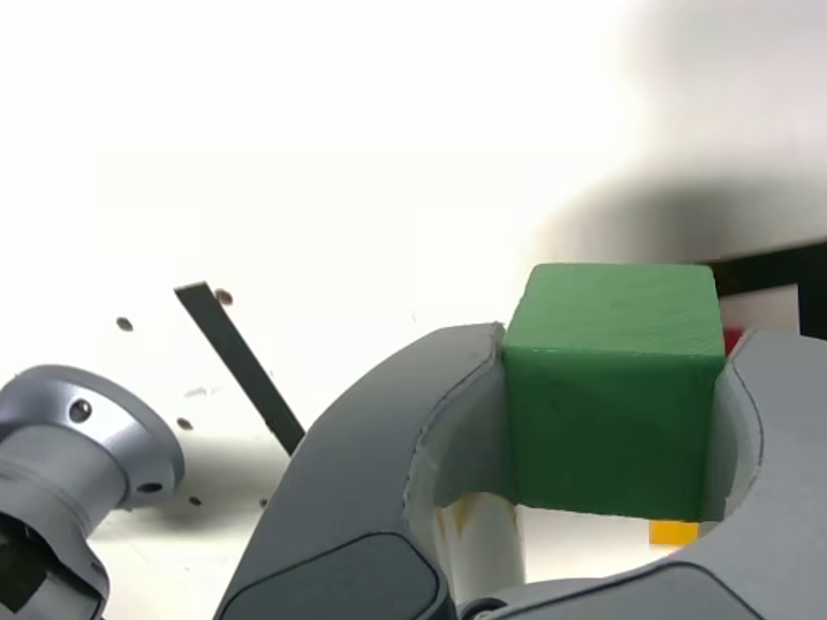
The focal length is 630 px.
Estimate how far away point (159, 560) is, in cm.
45.6
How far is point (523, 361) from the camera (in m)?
0.11
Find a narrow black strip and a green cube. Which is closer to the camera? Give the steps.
Narrow black strip: at (198, 300), depth ≈ 30.0 cm
Green cube: at (612, 348), depth ≈ 10.4 cm
Depths: 10.4 < 30.0
Answer: green cube
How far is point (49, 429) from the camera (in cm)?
33.6
